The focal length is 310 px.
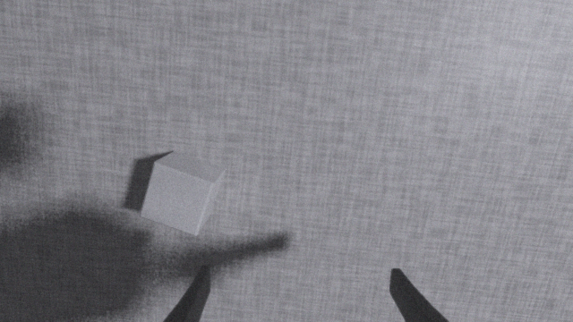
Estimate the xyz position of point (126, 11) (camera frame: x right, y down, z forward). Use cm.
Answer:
(-8.2, -7.7, 16.2)

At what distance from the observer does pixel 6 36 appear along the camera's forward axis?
0.545 ft

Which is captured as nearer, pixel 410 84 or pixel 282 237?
pixel 410 84

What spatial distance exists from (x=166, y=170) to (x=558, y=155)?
0.209 m

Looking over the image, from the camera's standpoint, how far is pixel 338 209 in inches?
7.26

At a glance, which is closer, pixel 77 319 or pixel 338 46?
pixel 338 46

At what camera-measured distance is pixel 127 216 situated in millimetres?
188

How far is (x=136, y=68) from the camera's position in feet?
0.553

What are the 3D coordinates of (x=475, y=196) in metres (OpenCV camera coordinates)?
(0.109, 0.020, 0.181)

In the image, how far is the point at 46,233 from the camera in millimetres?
192

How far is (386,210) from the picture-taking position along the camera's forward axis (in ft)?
0.603

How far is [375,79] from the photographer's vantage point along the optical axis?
16.7cm

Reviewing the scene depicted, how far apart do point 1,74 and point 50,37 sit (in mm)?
36

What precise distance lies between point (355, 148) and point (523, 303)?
0.146m

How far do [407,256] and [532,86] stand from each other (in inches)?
4.53

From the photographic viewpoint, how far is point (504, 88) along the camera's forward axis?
16.7cm
